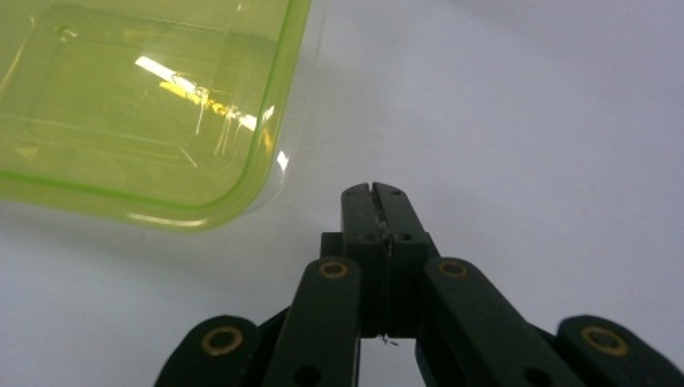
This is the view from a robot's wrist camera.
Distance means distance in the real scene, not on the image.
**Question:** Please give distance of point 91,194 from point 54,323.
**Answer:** 52 millimetres

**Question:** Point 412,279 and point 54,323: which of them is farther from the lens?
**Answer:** point 54,323

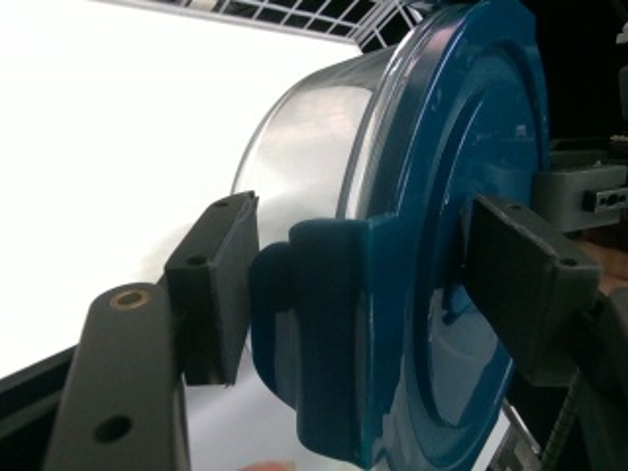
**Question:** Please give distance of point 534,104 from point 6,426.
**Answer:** 180 millimetres

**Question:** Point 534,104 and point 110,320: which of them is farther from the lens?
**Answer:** point 534,104

